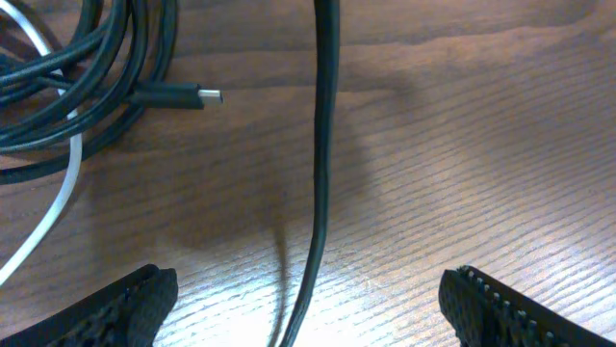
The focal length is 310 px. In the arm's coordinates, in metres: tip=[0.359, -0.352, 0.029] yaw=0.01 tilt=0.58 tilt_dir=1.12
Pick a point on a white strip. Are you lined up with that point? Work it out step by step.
White strip: at (56, 208)
Going straight down, the gripper lands at: (284, 259)
Gap right in the picture ≈ -0.079 m
Gap up in the picture ≈ 0.022 m
Picture right, in the arm's axes = (cos(yaw), sin(yaw)) = (cos(0.01), sin(0.01)) = (1.000, 0.010)
Picture up, in the arm's axes = (-sin(yaw), cos(yaw)) = (-0.010, 1.000)
Move = gap right × picture right + gap up × picture up = -0.079 × (1.000, 0.010) + 0.022 × (-0.010, 1.000) = (-0.079, 0.021) m
Target = tip + move = (0.359, -0.352) + (-0.079, 0.021) = (0.280, -0.331) m
Distance to move = √((-0.079)² + 0.021²) = 0.082 m
Lined up (within 0.02 m)? 0.082 ≥ 0.02, so no
